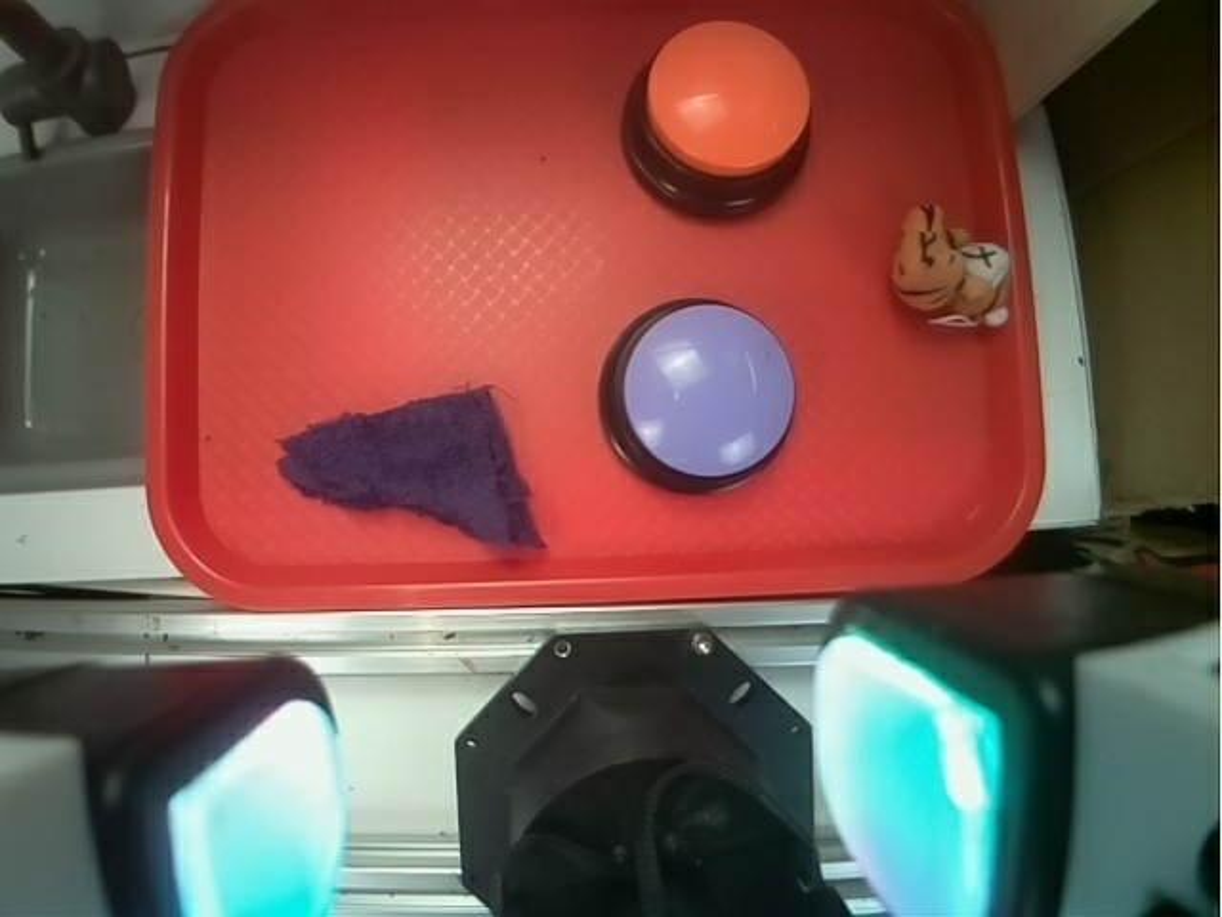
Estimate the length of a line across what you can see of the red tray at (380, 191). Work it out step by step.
Physical span ≈ 41.4 cm
Opposite edges: (147, 305), (1032, 305)
Span in the image = 1032 - 147 = 885 px
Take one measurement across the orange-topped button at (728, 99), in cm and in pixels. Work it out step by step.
Physical span ≈ 7.0 cm
Opposite edges: (646, 99), (810, 99)
Span in the image = 810 - 646 = 164 px
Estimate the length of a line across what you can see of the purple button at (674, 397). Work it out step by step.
Physical span ≈ 8.2 cm
Opposite edges: (600, 397), (795, 397)
Span in the image = 795 - 600 = 195 px
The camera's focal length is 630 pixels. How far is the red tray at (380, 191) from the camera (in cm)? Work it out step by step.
Depth = focal length × physical span / span in the image = 630 × 41.4 / 885 = 29.5 cm
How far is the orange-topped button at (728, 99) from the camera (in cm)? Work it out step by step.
Depth = focal length × physical span / span in the image = 630 × 7.0 / 164 = 26.9 cm
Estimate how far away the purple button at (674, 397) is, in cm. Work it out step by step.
Depth = focal length × physical span / span in the image = 630 × 8.2 / 195 = 26.5 cm
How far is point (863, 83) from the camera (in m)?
0.30
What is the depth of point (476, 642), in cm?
27.8
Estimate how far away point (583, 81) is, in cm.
29.6
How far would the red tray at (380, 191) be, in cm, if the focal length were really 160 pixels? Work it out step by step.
Depth = focal length × physical span / span in the image = 160 × 41.4 / 885 = 7.5 cm
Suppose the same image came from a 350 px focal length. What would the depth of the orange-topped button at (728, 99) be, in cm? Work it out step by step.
Depth = focal length × physical span / span in the image = 350 × 7.0 / 164 = 14.9 cm
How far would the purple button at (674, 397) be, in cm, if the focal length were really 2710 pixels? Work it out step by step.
Depth = focal length × physical span / span in the image = 2710 × 8.2 / 195 = 114.0 cm
